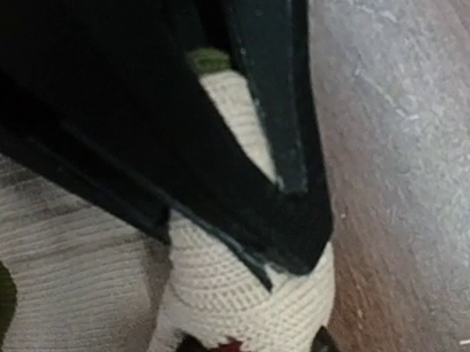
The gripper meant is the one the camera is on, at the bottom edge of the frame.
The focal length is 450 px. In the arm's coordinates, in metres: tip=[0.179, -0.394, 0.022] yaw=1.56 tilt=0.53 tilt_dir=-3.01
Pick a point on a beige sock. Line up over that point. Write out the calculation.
Beige sock: at (82, 315)
Where the gripper would land: (257, 345)
Offset right in the picture: about -0.045 m
Offset up in the picture: about 0.002 m
Picture right, in the arm's axes = (cos(yaw), sin(yaw)) = (cos(1.56), sin(1.56)) = (0.011, 1.000)
Picture up, in the arm's axes = (-sin(yaw), cos(yaw)) = (-1.000, 0.011)
Move = offset right * picture right + offset up * picture up = -0.045 * (0.011, 1.000) + 0.002 * (-1.000, 0.011) = (-0.002, -0.045) m
Goal = tip + move = (0.179, -0.394) + (-0.002, -0.045) = (0.177, -0.439) m
Length of the move = sqrt((-0.002)^2 + (-0.045)^2) = 0.045 m
Lined up already (within 0.02 m)? 0.045 >= 0.02, so no
